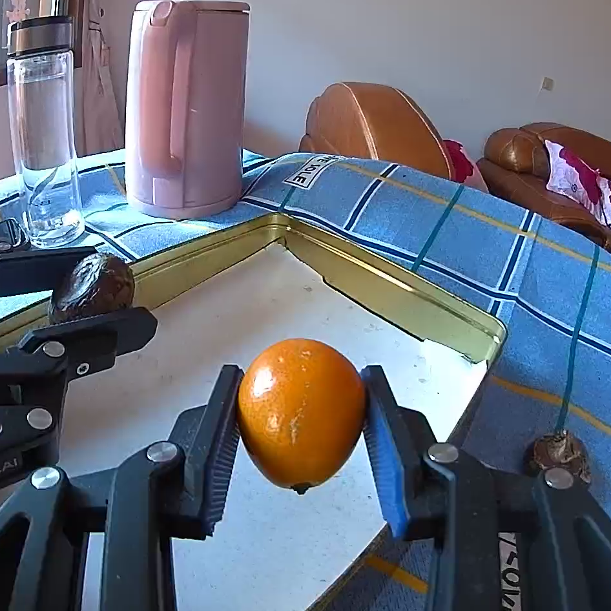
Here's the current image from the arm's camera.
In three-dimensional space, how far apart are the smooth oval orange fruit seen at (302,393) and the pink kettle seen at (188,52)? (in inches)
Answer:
12.6
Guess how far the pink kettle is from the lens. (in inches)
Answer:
11.9
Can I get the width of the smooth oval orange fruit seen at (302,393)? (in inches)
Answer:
1.3
